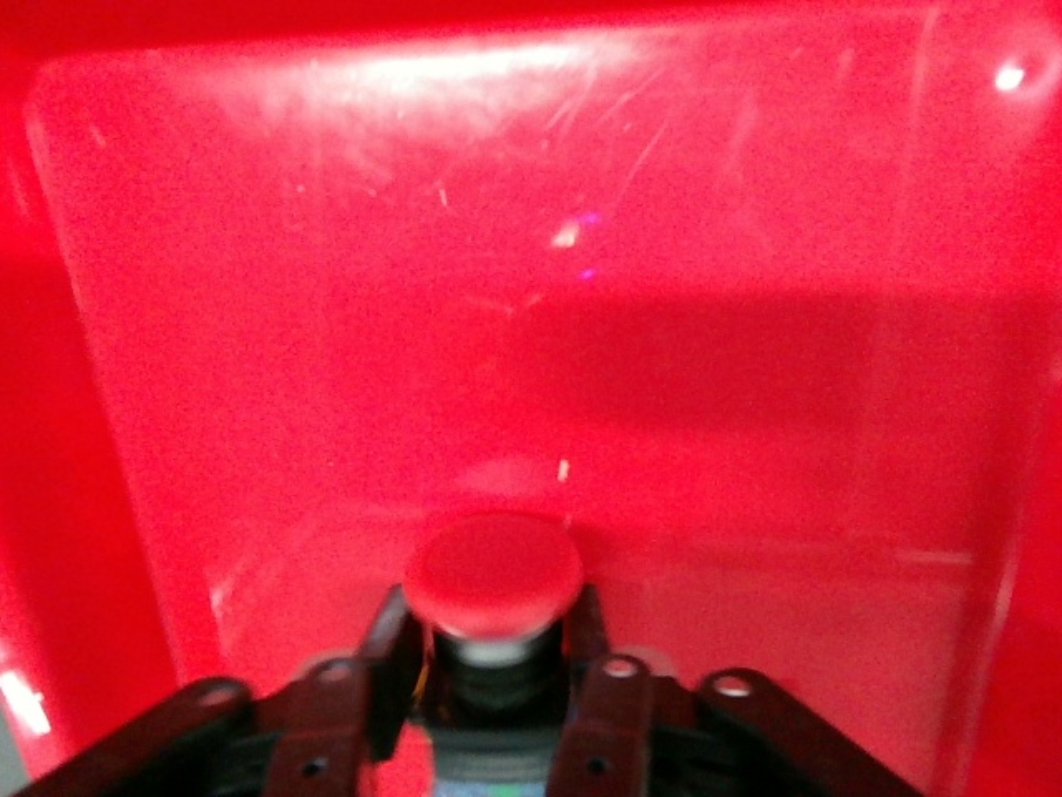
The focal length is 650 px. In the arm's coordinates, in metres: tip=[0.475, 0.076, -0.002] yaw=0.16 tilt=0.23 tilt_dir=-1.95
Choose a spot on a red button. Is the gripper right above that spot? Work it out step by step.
Red button: pixel (493, 573)
Spot straight below the gripper: (495, 648)
Gap right in the image ≈ 0.005 m
Gap up in the image ≈ 0.035 m
Image right, in the arm's axes = (cos(yaw), sin(yaw)) = (cos(0.16), sin(0.16)) = (0.987, 0.159)
Image up, in the arm's axes = (-sin(yaw), cos(yaw)) = (-0.159, 0.987)
Move = gap right · image right + gap up · image up = 0.005 · (0.987, 0.159) + 0.035 · (-0.159, 0.987) = (-0.001, 0.035) m
Target = tip + move = (0.475, 0.076) + (-0.001, 0.035) = (0.474, 0.111) m
Length of the move = √((-0.001)² + 0.035²) = 0.035 m
Lined up (within 0.02 m)? 0.035 ≥ 0.02, so no
